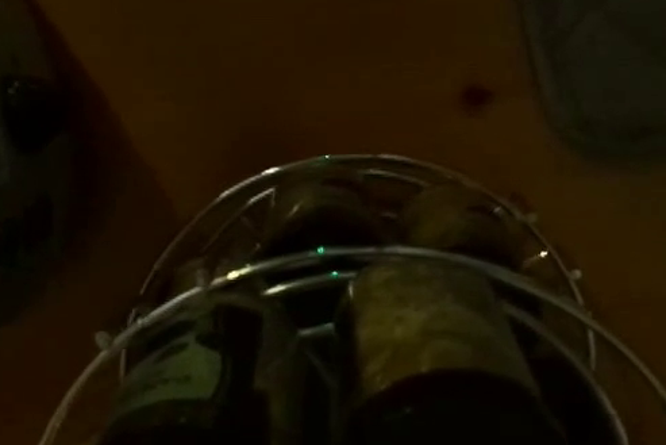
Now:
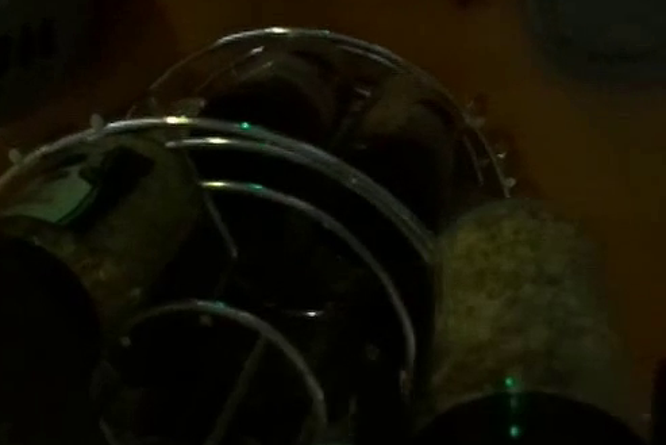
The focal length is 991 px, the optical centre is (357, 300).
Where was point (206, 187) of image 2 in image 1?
[302, 336]
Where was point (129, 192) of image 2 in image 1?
[256, 351]
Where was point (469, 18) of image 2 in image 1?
[484, 120]
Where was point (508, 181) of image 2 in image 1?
[573, 274]
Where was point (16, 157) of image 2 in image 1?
[105, 341]
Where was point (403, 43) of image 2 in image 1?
[419, 159]
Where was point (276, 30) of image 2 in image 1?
[282, 169]
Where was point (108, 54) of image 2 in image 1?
[95, 229]
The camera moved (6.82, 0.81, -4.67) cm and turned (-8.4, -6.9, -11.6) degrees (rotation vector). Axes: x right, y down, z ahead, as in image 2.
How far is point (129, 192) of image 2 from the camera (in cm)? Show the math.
Match in image 1: (256, 351)
Lens distortion: small
With the camera's turn undone = (256, 351) rotated by (8.4, 6.9, 11.6) degrees = (381, 197)
Parallax in x = 381 - 129 = 252 px
Pixels from centre = 381 - 357 = 24 px
Depth = (focal length · move right - pixels from centre · move ahead) / parallax = (991 · 6.82 - 24 · (-4.67)) / 252 = (6758.62 - (-112.08)) / 252 = 6870.7 / 252 = 27.3 cm
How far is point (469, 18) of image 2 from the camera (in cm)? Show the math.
Match in image 1: (484, 120)
Lens distortion: small
With the camera's turn undone = (484, 120) rotated by (8.4, 6.9, 11.6) degrees = (666, 3)
Parallax in x = 666 - 469 = 197 px
Pixels from centre = 666 - 357 = 309 px
Depth = (focal length · move right - pixels from centre · move ahead) / parallax = (991 · 6.82 - 309 · (-4.67)) / 197 = (6758.62 - (-1443.03)) / 197 = 8201.65 / 197 = 41.6 cm
